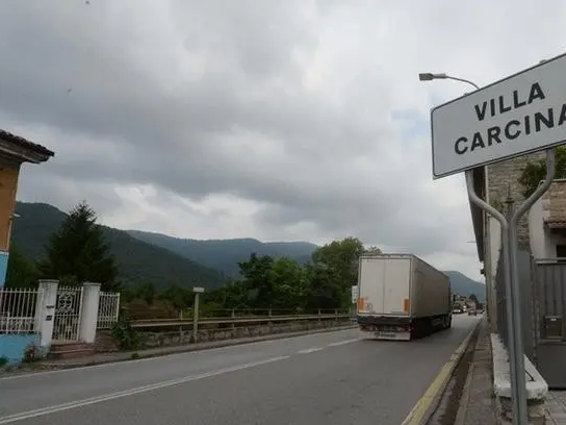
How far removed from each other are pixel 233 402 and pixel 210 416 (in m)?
1.05

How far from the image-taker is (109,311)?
18.1 meters

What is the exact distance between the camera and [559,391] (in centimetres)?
851

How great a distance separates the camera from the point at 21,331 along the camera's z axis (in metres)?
14.7

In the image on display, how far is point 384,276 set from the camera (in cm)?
2362

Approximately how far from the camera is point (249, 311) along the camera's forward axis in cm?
3382

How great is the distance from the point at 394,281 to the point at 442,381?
11.9 meters

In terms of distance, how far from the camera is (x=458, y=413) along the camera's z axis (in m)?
8.38

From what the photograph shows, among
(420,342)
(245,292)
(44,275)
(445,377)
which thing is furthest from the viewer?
(245,292)

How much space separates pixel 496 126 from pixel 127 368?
1255 cm

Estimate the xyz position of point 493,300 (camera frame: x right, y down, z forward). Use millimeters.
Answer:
(9479, 3959, 23948)

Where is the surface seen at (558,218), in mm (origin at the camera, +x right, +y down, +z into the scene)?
(8460, 177, 16234)

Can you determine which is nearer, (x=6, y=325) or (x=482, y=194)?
(x=6, y=325)

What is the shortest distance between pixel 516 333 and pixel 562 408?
5.12 metres

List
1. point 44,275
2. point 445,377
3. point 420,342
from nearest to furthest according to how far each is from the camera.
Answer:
1. point 445,377
2. point 420,342
3. point 44,275

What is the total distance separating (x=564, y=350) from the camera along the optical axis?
853 cm

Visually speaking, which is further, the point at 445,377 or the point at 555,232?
the point at 555,232

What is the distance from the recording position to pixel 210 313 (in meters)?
29.7

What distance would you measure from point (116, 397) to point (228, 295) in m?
37.9

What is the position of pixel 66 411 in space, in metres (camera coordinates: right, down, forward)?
(-3.04, 2.81, 7.91)

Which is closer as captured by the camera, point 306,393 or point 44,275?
point 306,393

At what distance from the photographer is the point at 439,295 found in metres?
32.8

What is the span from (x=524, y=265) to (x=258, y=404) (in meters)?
4.99
